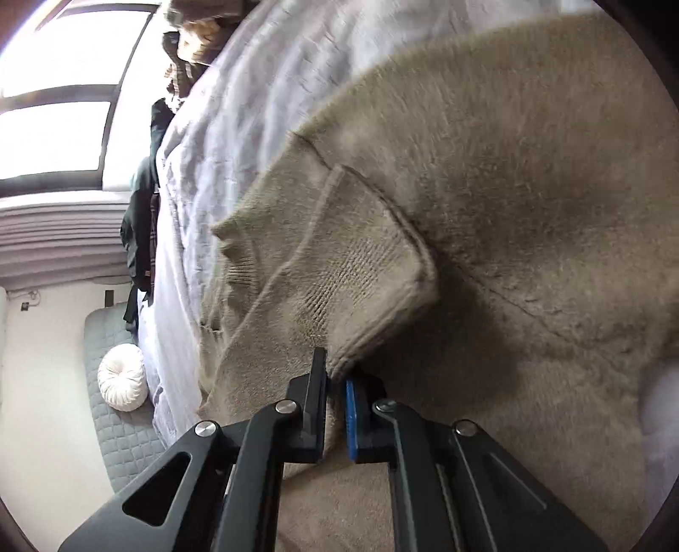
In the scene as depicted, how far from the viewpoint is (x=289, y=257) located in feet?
0.484

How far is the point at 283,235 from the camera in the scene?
15.1 cm

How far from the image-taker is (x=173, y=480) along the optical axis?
0.047m

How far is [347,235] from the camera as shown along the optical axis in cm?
11.3

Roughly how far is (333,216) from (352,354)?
0.202ft

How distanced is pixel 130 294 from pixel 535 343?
1732 mm

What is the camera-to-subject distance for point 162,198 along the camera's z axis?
495mm

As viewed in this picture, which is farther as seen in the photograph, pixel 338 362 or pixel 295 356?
pixel 295 356

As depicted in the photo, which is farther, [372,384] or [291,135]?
[291,135]

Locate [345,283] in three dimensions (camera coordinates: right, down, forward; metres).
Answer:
(0.005, -0.003, 0.114)

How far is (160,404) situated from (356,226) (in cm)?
113.3

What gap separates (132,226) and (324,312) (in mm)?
724

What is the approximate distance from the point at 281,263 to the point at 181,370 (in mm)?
414

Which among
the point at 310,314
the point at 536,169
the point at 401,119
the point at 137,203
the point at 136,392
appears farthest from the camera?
the point at 136,392

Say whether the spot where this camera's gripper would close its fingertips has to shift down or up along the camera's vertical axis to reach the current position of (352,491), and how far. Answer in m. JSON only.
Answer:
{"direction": "down", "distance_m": 0.103}

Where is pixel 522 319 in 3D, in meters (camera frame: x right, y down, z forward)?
(0.064, 0.010, 0.071)

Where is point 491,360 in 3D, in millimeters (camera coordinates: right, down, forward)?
(57, 26, 80)

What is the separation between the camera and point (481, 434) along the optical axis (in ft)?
0.197

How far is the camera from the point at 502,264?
0.252 ft

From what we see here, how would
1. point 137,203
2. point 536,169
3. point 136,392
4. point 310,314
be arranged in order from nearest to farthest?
point 536,169
point 310,314
point 137,203
point 136,392

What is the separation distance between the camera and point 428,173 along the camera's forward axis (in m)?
0.089

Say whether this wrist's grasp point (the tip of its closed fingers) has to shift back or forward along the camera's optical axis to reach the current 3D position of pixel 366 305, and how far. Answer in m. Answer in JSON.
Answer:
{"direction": "back", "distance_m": 0.027}

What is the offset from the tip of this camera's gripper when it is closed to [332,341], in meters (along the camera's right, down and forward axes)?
(-0.002, -0.013, -0.014)

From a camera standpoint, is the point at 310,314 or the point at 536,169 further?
the point at 310,314

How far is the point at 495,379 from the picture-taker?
0.257ft

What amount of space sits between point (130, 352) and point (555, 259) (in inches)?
62.44

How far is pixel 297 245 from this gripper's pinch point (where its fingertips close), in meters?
0.066
